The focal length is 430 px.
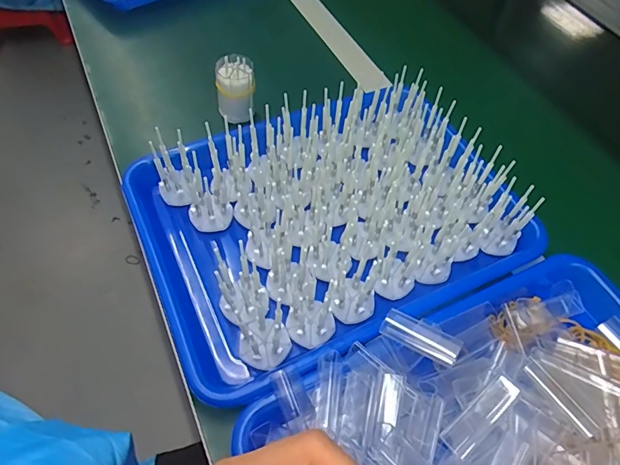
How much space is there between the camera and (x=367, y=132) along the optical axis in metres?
0.453

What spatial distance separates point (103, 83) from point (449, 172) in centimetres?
42.2

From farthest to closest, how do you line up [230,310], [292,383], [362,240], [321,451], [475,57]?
1. [475,57]
2. [362,240]
3. [230,310]
4. [292,383]
5. [321,451]

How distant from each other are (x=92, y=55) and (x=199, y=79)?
0.137 meters

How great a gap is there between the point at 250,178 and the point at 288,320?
152mm

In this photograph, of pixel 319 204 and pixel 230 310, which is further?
pixel 319 204

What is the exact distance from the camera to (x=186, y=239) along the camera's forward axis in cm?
40.1

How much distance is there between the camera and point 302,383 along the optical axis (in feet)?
1.007

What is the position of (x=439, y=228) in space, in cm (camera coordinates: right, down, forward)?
(12.0, -0.4, 40.0)

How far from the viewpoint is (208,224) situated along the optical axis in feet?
1.304

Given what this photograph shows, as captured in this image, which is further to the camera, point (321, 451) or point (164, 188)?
point (164, 188)

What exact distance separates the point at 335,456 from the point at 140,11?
25.41 inches

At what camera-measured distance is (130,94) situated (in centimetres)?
52.9

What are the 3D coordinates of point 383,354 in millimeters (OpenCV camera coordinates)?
(55, 90, 319)

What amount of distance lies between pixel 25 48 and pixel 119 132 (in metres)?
1.810

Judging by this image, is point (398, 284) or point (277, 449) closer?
point (277, 449)

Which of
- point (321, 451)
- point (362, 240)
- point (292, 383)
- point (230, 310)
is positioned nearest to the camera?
point (321, 451)

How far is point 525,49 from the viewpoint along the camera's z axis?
4.937ft

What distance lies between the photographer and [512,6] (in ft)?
4.547

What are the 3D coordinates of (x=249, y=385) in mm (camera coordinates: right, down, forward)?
(-42, 108, 305)

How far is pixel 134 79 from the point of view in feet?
1.789

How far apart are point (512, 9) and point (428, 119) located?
1.259 meters

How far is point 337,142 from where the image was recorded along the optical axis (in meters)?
0.434
